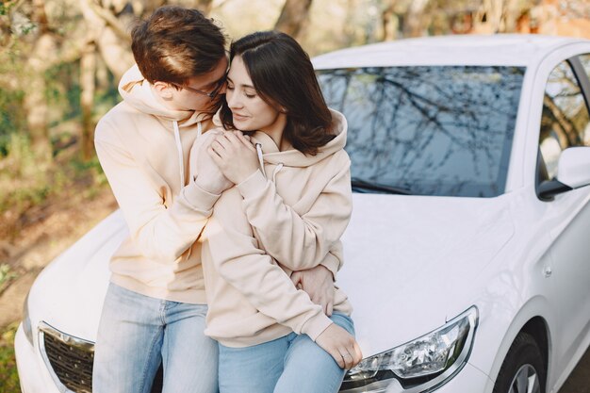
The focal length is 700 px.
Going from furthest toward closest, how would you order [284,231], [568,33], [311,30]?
[311,30]
[568,33]
[284,231]

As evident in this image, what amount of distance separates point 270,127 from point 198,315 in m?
0.61

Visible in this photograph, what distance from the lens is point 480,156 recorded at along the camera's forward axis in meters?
3.04

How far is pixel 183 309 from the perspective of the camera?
2.12 meters

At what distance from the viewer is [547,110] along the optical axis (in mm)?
3283

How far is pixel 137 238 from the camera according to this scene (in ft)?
6.77

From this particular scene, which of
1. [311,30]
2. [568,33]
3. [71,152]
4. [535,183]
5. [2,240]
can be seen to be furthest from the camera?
[311,30]

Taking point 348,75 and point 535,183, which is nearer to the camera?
point 535,183

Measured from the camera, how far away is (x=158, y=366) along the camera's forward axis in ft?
7.25

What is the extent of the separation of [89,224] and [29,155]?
2.05 m

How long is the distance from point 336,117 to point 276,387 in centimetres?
84

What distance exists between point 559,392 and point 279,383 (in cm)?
210

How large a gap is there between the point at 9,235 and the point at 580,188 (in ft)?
17.0

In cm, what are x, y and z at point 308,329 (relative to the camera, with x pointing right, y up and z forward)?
(4, -36, 190)

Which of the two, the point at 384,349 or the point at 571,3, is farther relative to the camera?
the point at 571,3

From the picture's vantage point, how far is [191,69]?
2010 mm

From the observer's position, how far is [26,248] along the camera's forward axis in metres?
6.09

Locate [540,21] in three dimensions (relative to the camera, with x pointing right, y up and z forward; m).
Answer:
(4.81, 3.43, 13.66)

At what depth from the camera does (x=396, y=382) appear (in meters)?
2.13

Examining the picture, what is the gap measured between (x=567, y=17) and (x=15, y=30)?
1113 centimetres

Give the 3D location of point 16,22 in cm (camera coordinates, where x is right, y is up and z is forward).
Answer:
(-161, 101, 404)

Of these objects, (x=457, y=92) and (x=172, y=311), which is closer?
(x=172, y=311)

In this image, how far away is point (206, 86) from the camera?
2088 millimetres
